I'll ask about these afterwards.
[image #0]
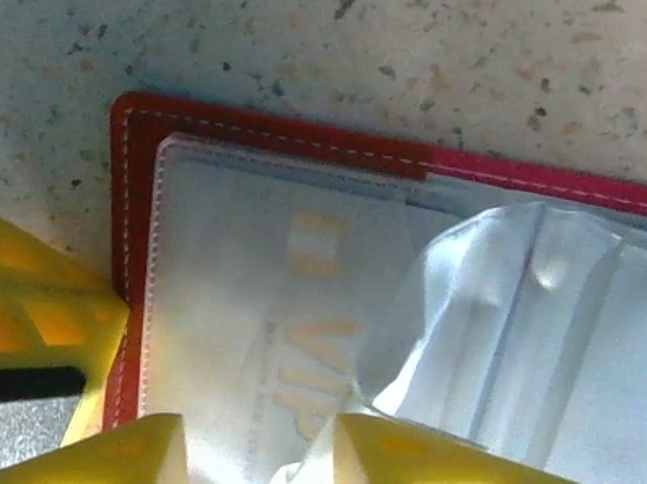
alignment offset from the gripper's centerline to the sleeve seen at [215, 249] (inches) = 0.3 to the left / 0.5 up
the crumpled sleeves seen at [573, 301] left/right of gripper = right
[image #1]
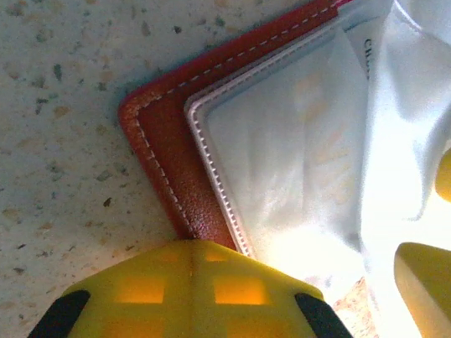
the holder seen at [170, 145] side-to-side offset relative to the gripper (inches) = 0.2 to the left
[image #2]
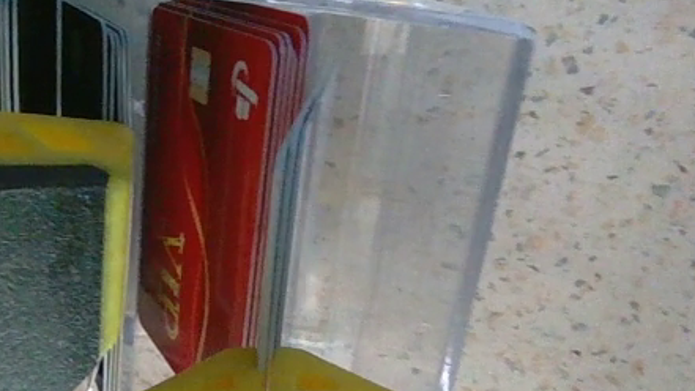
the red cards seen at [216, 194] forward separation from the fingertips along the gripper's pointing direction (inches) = 1.6
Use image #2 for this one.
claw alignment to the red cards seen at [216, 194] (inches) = 0.4 to the left / 0.4 up
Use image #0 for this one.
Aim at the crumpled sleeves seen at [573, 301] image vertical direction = up
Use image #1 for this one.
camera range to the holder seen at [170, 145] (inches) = 2.9
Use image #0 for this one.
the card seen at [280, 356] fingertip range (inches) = 1.1
